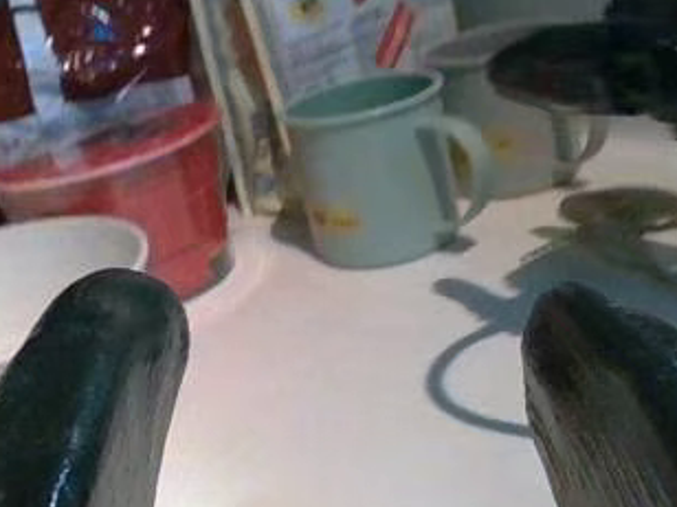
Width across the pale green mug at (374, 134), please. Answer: 3.5 in
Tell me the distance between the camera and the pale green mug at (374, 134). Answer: 16.0 in.
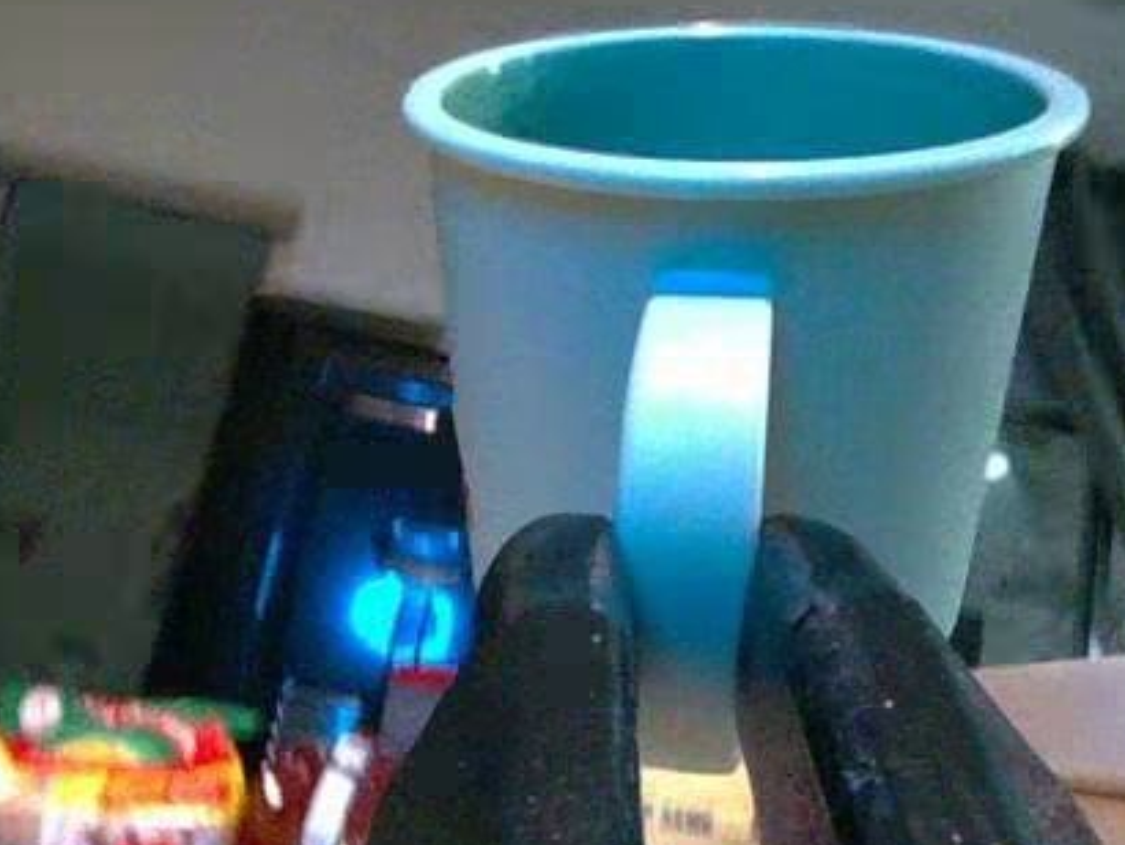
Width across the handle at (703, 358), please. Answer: 0.5 in
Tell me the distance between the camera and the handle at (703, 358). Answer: 3.8 in.
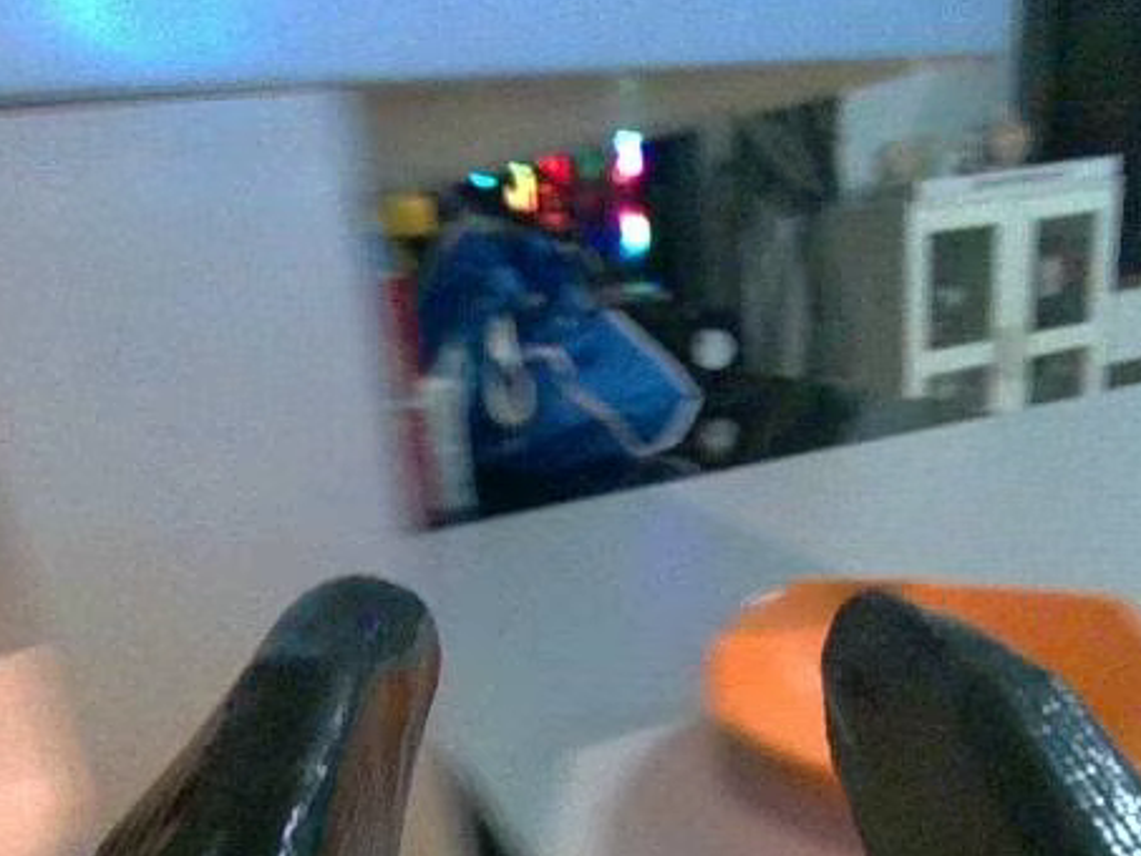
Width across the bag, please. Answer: 9.7 in
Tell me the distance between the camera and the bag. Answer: 36.7 in.
